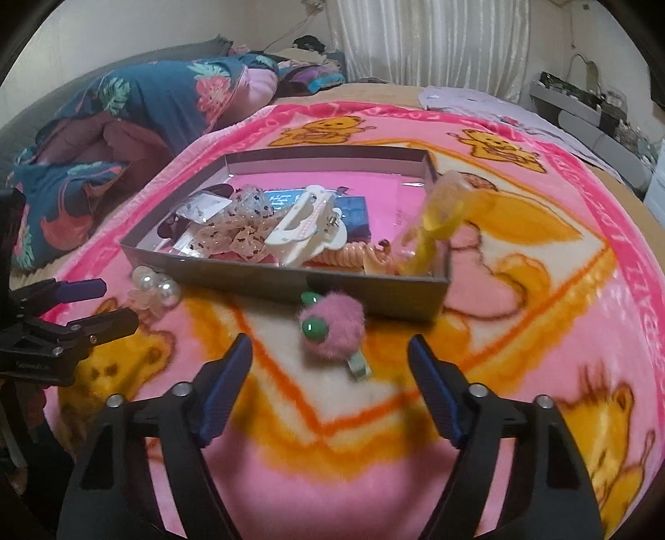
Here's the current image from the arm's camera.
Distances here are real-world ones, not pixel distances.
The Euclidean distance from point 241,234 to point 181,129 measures 0.450 m.
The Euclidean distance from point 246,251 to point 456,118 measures 0.623 m.
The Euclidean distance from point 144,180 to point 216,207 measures 0.489 m.
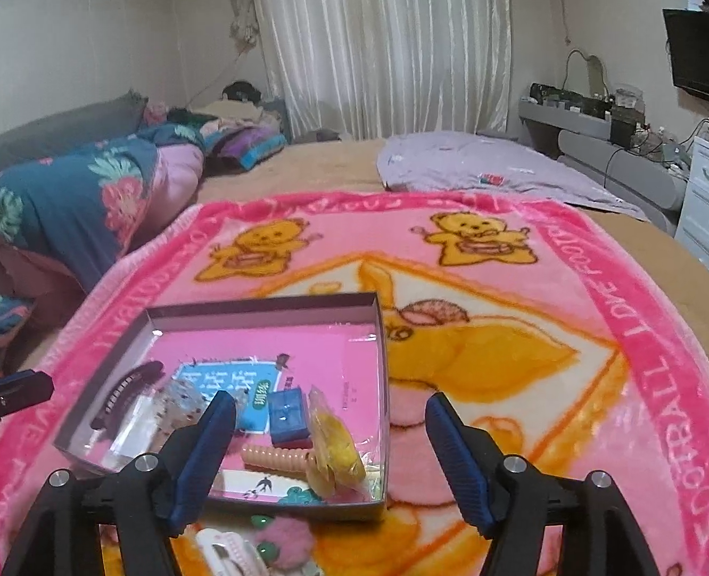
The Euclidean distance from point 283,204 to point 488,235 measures 0.426 m.
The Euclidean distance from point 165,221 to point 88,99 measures 1.539 m.
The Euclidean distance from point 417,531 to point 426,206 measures 0.575 m.
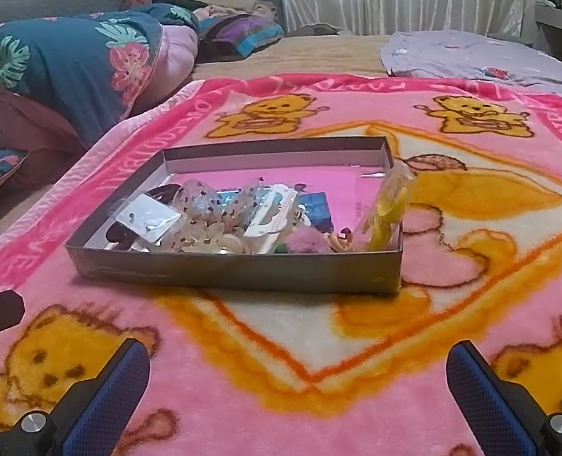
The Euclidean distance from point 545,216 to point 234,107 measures 0.606 m.
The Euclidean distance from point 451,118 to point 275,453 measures 0.571 m.
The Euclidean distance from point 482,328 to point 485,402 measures 0.170 m.
